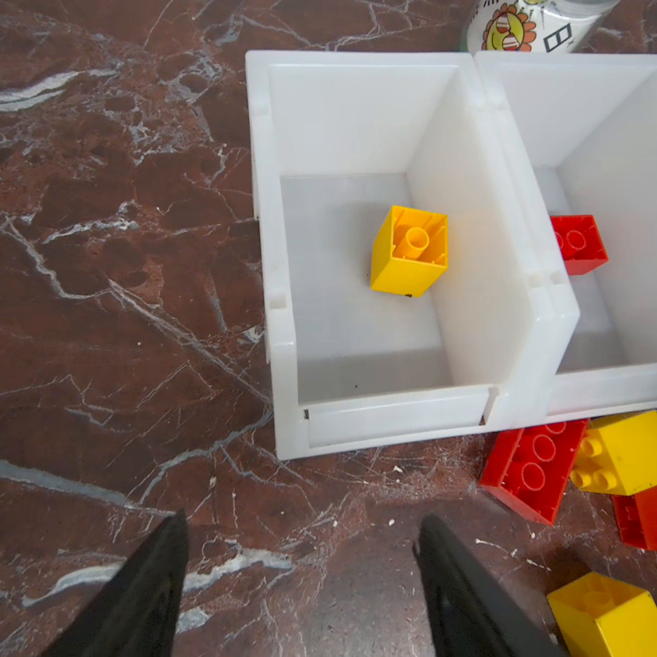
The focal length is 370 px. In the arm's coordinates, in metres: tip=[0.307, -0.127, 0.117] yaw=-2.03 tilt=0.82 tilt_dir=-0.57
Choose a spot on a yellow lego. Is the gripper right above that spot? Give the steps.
Yellow lego: at (409, 250)
Where the gripper would land: (277, 501)
Error right in the picture ≈ 0.068 m
Error up in the picture ≈ 0.118 m
Picture right, in the arm's axes = (cos(yaw), sin(yaw)) = (cos(-2.03), sin(-2.03)) = (-0.443, -0.896)
Picture up, in the arm's axes = (-sin(yaw), cos(yaw)) = (0.896, -0.443)
Move = error right · picture right + error up · picture up = 0.068 · (-0.443, -0.896) + 0.118 · (0.896, -0.443) = (0.076, -0.113) m
Target = tip + move = (0.307, -0.127) + (0.076, -0.113) = (0.383, -0.240) m
Distance to move = √(0.076² + (-0.113)²) = 0.136 m
Lined up (within 0.02 m)? 0.136 ≥ 0.02, so no
